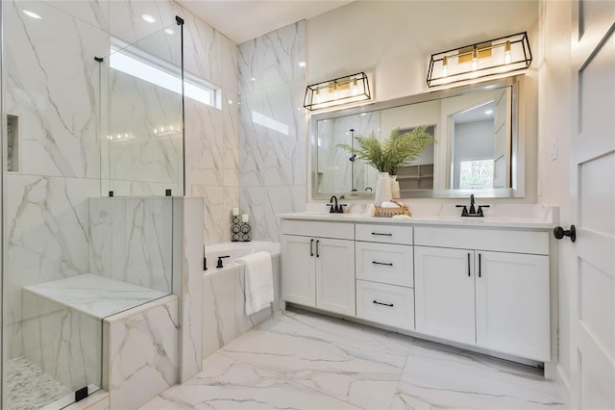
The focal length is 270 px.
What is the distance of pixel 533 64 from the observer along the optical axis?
1.98m

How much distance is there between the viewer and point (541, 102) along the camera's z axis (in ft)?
6.18

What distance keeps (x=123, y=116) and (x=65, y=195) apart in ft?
2.38

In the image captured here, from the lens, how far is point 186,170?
2770 mm

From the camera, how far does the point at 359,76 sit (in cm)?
267

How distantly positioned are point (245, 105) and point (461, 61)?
229 cm

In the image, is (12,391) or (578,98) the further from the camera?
(12,391)

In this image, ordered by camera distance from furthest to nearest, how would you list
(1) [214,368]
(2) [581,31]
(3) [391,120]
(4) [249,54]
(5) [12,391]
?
(4) [249,54]
(3) [391,120]
(1) [214,368]
(5) [12,391]
(2) [581,31]

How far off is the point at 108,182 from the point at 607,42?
9.11ft

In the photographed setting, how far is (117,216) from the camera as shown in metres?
1.94

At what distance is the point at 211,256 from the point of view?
8.85 feet

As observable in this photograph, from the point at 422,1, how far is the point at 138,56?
244cm

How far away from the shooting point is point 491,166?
2127 millimetres

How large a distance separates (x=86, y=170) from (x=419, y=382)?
272 cm

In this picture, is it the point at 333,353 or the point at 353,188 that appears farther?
the point at 353,188

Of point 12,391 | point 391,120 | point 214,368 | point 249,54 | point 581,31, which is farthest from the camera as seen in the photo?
point 249,54

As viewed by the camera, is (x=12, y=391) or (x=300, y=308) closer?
(x=12, y=391)

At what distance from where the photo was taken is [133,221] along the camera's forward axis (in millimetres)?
1833

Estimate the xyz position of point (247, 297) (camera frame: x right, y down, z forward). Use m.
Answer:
(-0.48, 0.74, 2.18)

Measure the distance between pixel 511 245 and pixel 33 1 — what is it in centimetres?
342

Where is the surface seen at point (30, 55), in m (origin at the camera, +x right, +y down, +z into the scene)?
(-1.83, -0.98, 1.81)

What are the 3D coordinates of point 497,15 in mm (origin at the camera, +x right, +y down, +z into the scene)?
(1455, -1448, 2102)

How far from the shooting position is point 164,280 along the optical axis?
5.48 feet
